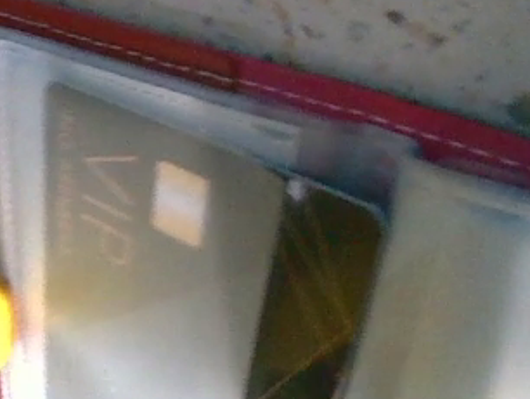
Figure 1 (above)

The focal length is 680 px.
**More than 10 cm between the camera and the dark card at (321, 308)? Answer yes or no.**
No.

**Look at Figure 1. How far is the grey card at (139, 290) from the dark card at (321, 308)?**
3.1 cm.

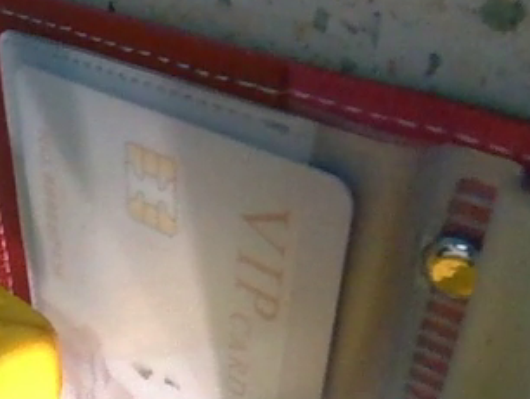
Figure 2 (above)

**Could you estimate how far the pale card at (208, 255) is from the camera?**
8.5 cm.

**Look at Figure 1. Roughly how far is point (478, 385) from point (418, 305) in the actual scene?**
1.1 cm.

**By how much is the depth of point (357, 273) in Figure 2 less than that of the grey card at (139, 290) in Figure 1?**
2.6 cm.

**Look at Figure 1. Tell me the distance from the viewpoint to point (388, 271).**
7.7 cm.

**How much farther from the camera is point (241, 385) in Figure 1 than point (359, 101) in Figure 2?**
2.5 cm.

